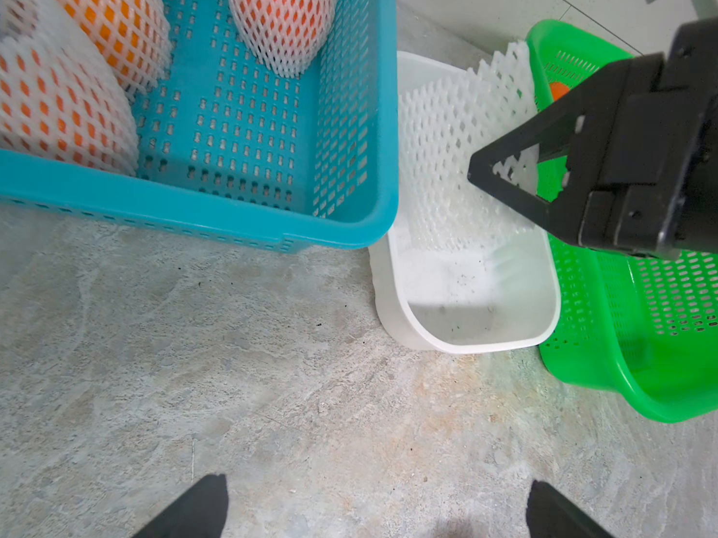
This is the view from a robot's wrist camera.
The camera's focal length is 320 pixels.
To grab the blue basket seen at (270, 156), do I steer left or right?
Left!
Is the blue basket still farther away than 54 centimetres along the line the tool tip is pointing? Write 1 for yes and 0 for no.
0
